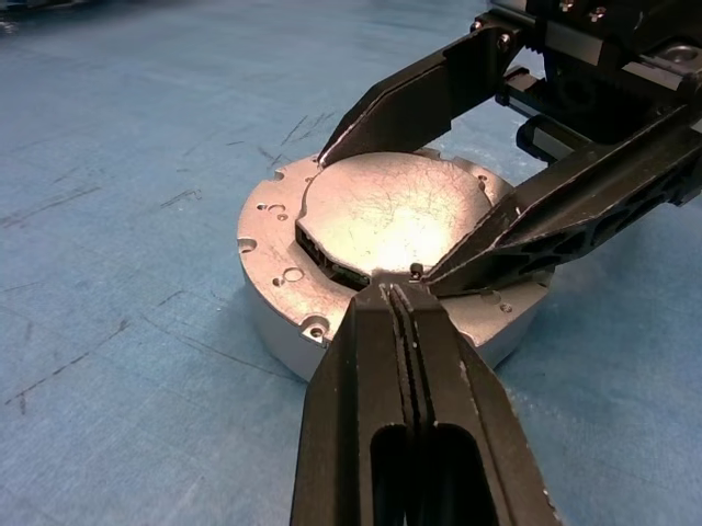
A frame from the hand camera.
depth to the motor housing at column 289, row 312 (mm) = 108
less depth (the surface at column 546, row 450 vs the surface at column 407, row 421) = surface at column 407, row 421
line length the motor housing at column 289, row 312 to the surface at column 580, row 45 (mm) = 111
depth of the surface at column 283, row 429 (mm) = 119
camera depth of the surface at column 19, row 24 (mm) = 412
farther target (the surface at column 139, row 71, the surface at column 43, row 492) = surface at column 139, row 71
